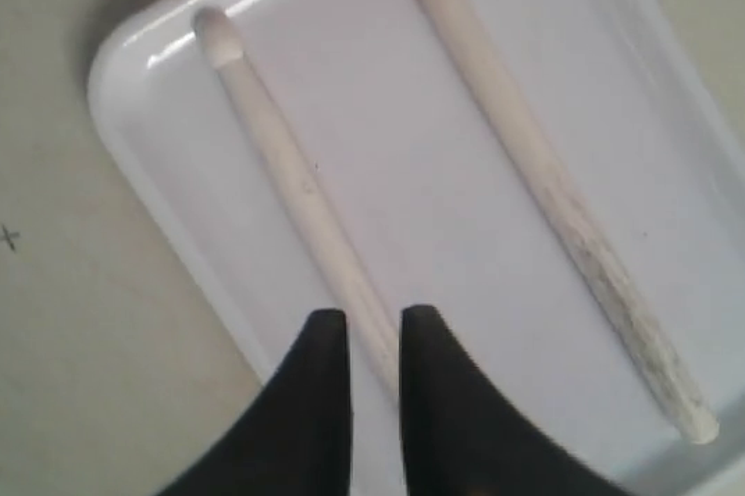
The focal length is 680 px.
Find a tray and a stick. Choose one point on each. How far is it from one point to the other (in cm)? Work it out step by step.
Tray: at (444, 224), depth ≈ 26.1 cm
Stick: at (466, 39), depth ≈ 25.4 cm
Difference across the image ≈ 6.9 cm
Depth difference = 26.1 - 25.4 = 0.7 cm
Total distance = √(difference across the image² + depth difference²) = √(6.9² + 0.7²) = 6.9 cm
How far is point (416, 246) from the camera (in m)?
0.261
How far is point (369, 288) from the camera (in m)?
0.261
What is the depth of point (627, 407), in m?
0.271
